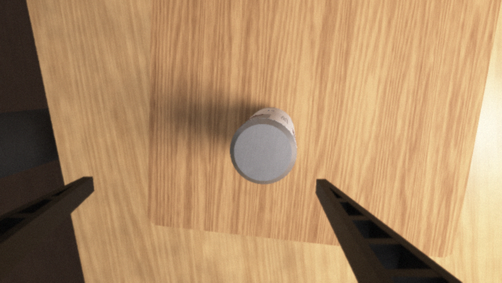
Shift the hand to face the spot at pixel (30, 15): how much over and up or down? Round it.
Go 24 cm to the left and 10 cm up.
Point the gripper at the spot at pixel (447, 21): going by the camera picture, up or down?
Should be up.
Test item: indicate whether the can at (264, 147) is located left or right of the gripper.
Hmm, right.
How far ahead along the tool axis is the can at (264, 147) from the TCP? Round it.
Roughly 11 cm ahead of the tips.
For the spot at pixel (447, 21), what's the left/right correction for the gripper? Round it.
From here, 23 cm to the right.
Find: distance between gripper tips and the spot at pixel (482, 148). Round it.
It measures 35 cm.
In the direction the gripper is pointing, how far off is the spot at pixel (447, 21)? Round it.
23 cm or so.
